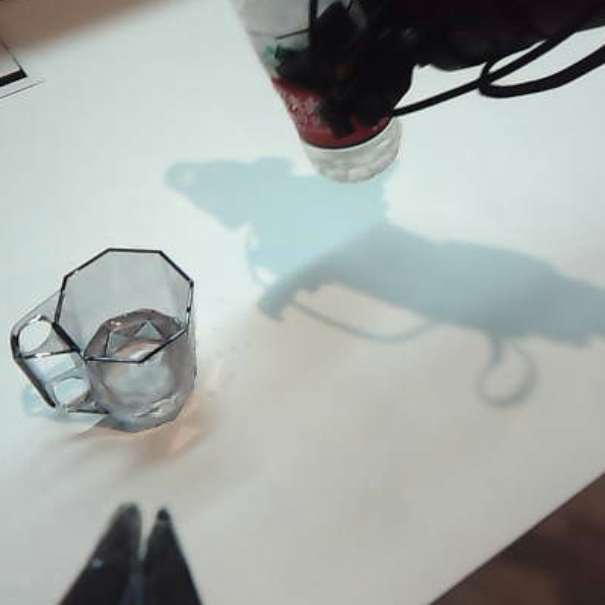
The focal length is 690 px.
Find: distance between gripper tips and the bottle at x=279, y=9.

312 mm.

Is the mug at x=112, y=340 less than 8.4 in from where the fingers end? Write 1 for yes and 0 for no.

0

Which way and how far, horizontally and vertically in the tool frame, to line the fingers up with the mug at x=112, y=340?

63 mm left, 201 mm down.

